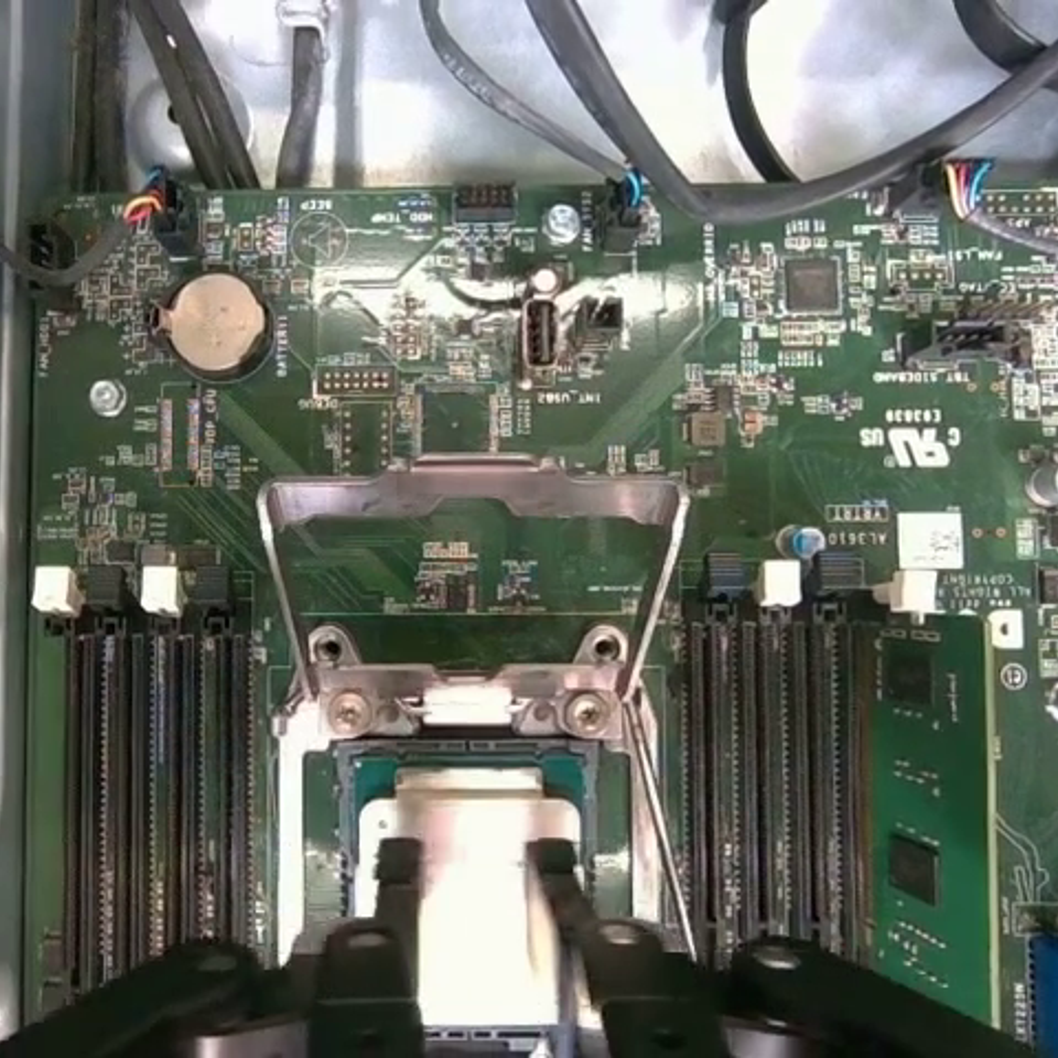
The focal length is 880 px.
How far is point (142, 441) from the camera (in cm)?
18.1
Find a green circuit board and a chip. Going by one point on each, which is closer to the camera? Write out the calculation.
Green circuit board: pixel (856, 373), depth: about 17.8 cm
Chip: pixel (913, 865), depth: about 15.4 cm
Comparison: 15.4 < 17.8
Closer to the camera: chip
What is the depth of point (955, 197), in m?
0.162
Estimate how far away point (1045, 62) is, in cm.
16.3
